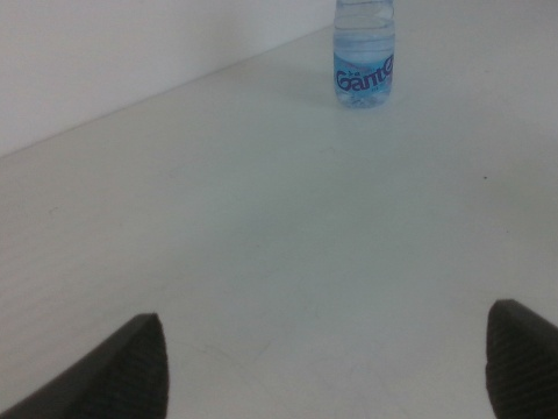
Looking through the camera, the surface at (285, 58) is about 71.2 centimetres away.
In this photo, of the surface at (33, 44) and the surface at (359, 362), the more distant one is the surface at (33, 44).
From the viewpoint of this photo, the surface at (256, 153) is 57.6 centimetres away.
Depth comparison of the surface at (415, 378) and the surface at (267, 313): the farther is the surface at (267, 313).
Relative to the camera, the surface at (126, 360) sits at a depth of 9.6 centimetres.
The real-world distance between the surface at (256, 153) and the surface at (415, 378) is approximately 30.7 centimetres.
